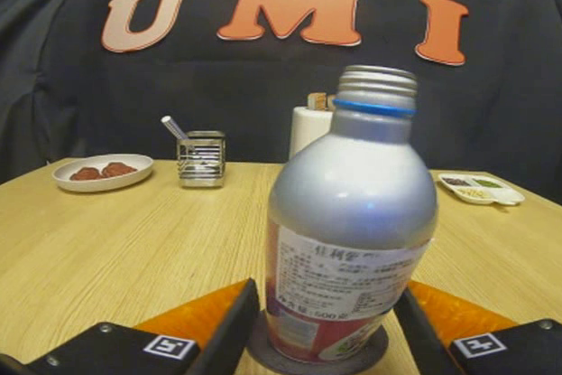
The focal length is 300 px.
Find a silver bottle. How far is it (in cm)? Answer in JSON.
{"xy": [352, 192], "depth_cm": 9.1}
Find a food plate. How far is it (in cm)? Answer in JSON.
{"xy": [135, 161], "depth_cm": 53.0}
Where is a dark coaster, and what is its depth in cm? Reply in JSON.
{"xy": [316, 373], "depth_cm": 13.1}
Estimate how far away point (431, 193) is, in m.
0.101
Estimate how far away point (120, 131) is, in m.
0.742
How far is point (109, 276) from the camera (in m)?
0.201
